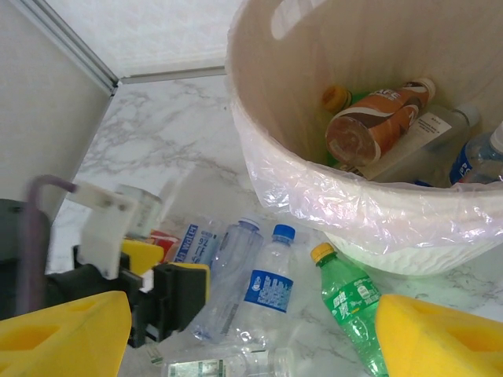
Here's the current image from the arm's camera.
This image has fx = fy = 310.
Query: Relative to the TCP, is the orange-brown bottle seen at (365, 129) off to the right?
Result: yes
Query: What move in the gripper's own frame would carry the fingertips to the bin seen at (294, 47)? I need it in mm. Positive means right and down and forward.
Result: [38, -74, 255]
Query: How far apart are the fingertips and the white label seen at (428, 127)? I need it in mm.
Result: 331
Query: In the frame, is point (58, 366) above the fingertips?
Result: no
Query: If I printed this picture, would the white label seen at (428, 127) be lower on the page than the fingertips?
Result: no
